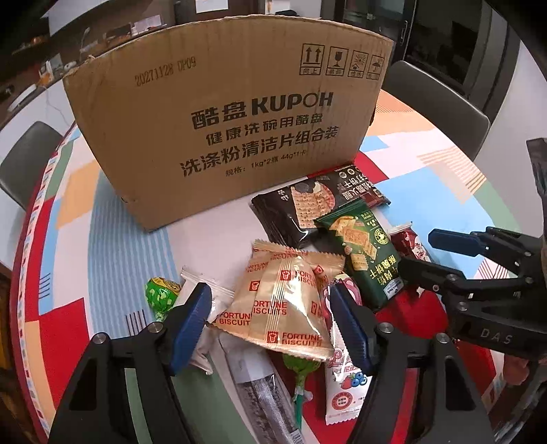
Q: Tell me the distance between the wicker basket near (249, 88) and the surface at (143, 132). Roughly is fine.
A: I can't spot any wicker basket.
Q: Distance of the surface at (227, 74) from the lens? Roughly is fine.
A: That's 9 centimetres.
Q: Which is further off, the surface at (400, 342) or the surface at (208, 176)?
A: the surface at (208, 176)
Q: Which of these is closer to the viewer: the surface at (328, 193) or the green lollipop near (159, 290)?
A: Closer: the green lollipop near (159, 290)
